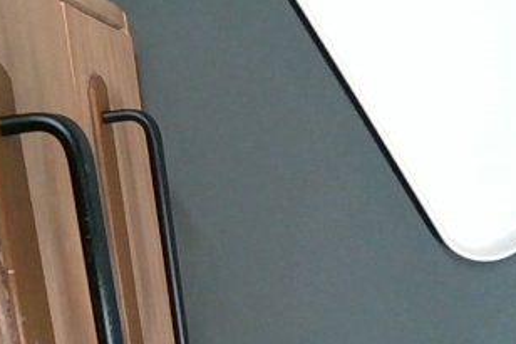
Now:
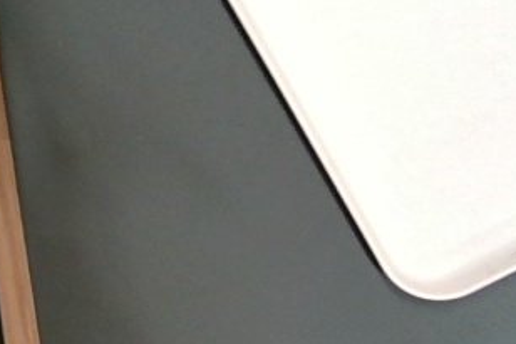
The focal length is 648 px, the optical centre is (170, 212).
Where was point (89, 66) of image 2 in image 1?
[210, 89]
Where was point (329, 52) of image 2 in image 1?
[395, 75]
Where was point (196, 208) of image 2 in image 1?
[294, 196]
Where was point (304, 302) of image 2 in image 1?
[379, 267]
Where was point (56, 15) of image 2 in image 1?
[184, 52]
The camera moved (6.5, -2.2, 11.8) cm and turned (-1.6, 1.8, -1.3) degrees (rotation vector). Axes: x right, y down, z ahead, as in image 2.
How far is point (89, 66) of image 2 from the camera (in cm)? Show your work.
Same point in image 1: (210, 89)
Lens distortion: small
With the camera's turn undone = (210, 89) rotated by (1.6, -1.8, 1.3) degrees = (193, 71)
Parallax in x = 193 − 89 = 104 px
Pixels from centre = 193 − 170 = 23 px
Depth = (focal length × move right − pixels from centre × move ahead) ÷ parallax = (648 × 6.5 − 23 × 11.8) ÷ 104 = (4212 − 271.4) ÷ 104 = 3940.6 ÷ 104 = 37.9 cm
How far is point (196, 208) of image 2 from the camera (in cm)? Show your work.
Same point in image 1: (294, 196)
Lens distortion: small
With the camera's turn undone = (294, 196) rotated by (1.6, -1.8, 1.3) degrees = (274, 181)
Parallax in x = 274 − 196 = 78 px
Pixels from centre = 274 − 170 = 104 px
Depth = (focal length × move right − pixels from centre × move ahead) ÷ parallax = (648 × 6.5 − 104 × 11.8) ÷ 78 = (4212 − 1227.2) ÷ 78 = 2984.8 ÷ 78 = 38.3 cm
